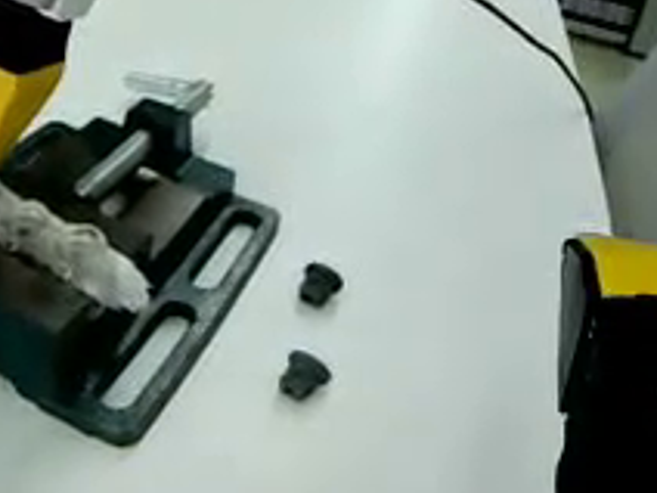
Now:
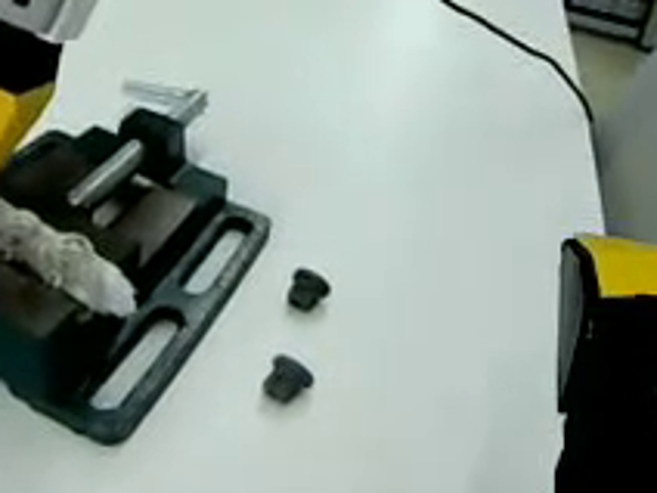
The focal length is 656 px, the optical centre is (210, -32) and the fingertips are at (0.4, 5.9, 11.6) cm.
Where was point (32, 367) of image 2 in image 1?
[41, 365]
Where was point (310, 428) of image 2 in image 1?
[323, 426]
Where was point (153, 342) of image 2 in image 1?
[164, 339]
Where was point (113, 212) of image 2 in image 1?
[119, 204]
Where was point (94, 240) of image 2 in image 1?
[106, 231]
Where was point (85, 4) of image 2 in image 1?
out of view
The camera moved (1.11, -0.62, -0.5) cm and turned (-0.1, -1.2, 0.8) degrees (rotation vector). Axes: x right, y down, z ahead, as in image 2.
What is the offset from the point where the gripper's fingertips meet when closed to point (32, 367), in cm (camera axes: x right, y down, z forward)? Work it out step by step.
Match in image 1: (41, 365)
Lens distortion: too large to triangulate
Depth by eye: about 19.1 cm
Right of the camera: about -6.2 cm
Down from the camera: about 13.9 cm
From the fingertips = (right, down, depth) - fingertips = (-6.2, 13.9, 19.1) - (0.4, 5.9, 11.6) = (-6.6, 8.0, 7.5) cm
Between the fingers? no
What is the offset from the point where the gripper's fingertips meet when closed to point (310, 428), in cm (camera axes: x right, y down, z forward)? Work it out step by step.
Match in image 1: (323, 426)
Lens distortion: too large to triangulate
Depth by eye: about 20.3 cm
Right of the camera: about 3.8 cm
Down from the camera: about 17.6 cm
From the fingertips = (right, down, depth) - fingertips = (3.8, 17.6, 20.3) - (0.4, 5.9, 11.6) = (3.4, 11.7, 8.7) cm
Between the fingers? no
